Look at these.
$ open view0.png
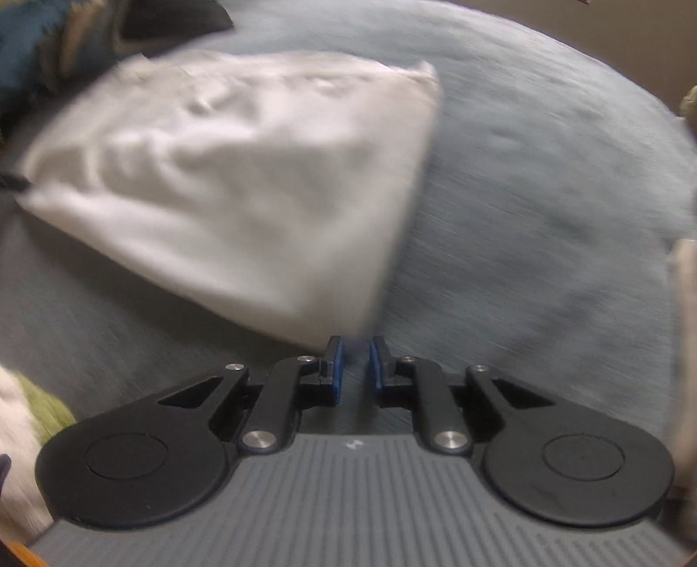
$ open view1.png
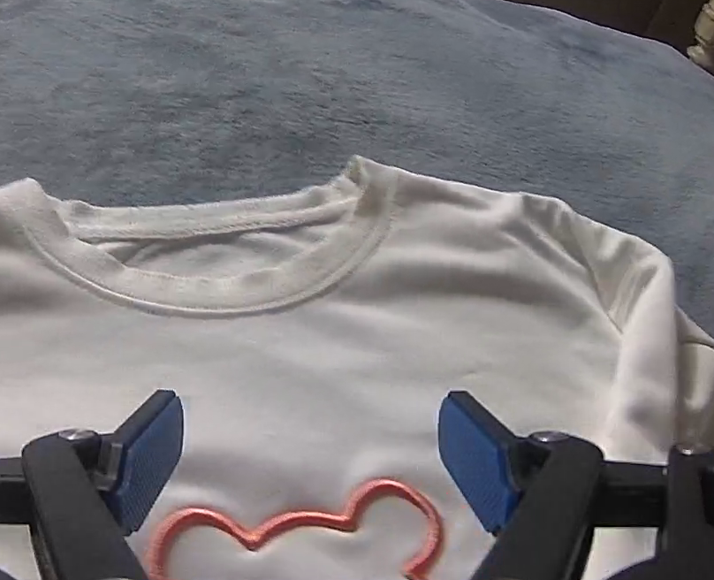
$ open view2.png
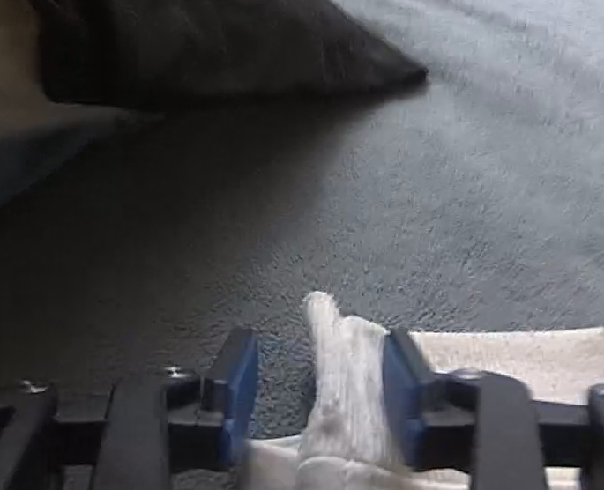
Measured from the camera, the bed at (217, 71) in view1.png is 41.3 centimeters away.
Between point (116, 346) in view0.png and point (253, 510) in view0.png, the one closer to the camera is point (253, 510) in view0.png.
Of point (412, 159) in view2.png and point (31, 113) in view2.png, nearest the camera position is point (31, 113) in view2.png.
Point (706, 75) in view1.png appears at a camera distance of 73.3 centimeters.
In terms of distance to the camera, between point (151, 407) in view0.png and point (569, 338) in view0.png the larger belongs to point (569, 338) in view0.png.
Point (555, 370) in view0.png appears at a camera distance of 14.5 centimeters.
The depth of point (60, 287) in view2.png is 20.2 centimeters.
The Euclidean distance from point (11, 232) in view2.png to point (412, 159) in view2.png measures 17.3 centimeters.
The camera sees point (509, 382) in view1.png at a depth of 30.1 centimeters.
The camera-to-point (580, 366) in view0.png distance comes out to 14.4 centimeters.
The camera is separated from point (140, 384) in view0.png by 14.7 centimeters.
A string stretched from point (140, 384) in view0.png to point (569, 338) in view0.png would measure 24.4 centimeters.
